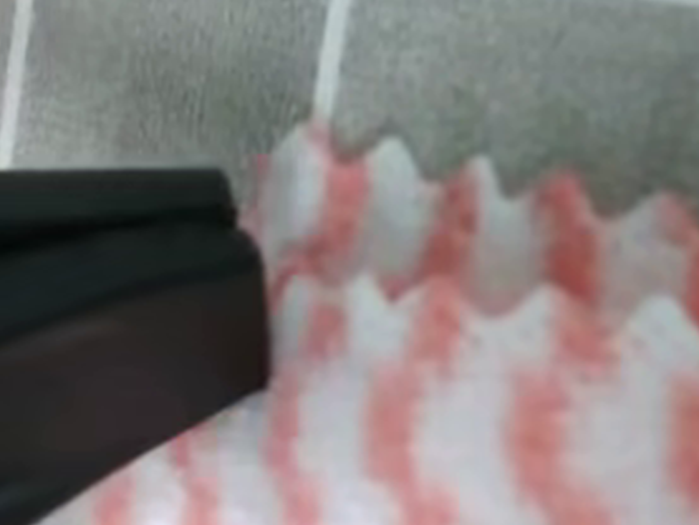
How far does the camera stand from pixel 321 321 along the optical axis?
157mm

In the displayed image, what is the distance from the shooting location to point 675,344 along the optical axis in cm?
13.1

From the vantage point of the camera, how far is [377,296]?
154 millimetres

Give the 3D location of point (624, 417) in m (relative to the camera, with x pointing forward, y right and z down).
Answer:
(0.133, 0.024, 0.014)

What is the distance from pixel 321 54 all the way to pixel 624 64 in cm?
3.6

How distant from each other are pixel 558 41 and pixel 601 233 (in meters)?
0.02

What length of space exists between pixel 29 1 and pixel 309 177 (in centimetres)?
4.9

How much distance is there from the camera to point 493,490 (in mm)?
142

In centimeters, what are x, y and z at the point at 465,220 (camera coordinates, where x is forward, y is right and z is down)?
(15.4, 1.2, -0.4)

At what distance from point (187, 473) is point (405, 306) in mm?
33

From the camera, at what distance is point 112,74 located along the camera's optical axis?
7.20 inches

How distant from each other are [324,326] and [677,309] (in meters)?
0.04

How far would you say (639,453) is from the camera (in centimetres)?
13.3

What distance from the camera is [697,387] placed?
0.13 m

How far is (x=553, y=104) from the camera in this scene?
0.487ft

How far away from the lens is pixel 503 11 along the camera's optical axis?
0.15m

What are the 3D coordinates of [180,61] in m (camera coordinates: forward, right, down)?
(0.177, -0.019, -0.023)
